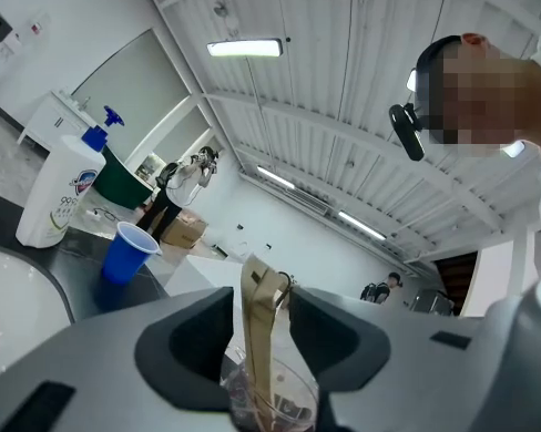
Question: I need the actual distance from the surface at [292, 242] to the surface at [237, 113], not the on-screen one.
1: 0.85 m
2: 7.05 m
3: 3.48 m
4: 1.72 m
Answer: 3

Question: Estimate how far the surface at [395, 244] lies from the surface at [204, 276] in the physical scene.
1: 2.01 m
2: 4.34 m
Answer: 2

Question: Tell me which of the surface at [395, 256] and the surface at [204, 276] is more distant from the lens.
1: the surface at [395, 256]
2: the surface at [204, 276]
Answer: 1

Question: Estimate the real-world distance between the surface at [268, 158] and the surface at [166, 95].
1: 2.69 m
2: 4.34 m
Answer: 1

Question: Need the camera-distance difference: the surface at [268, 158] minus the surface at [166, 95].
1: 0.80 m
2: 1.65 m
Answer: 2

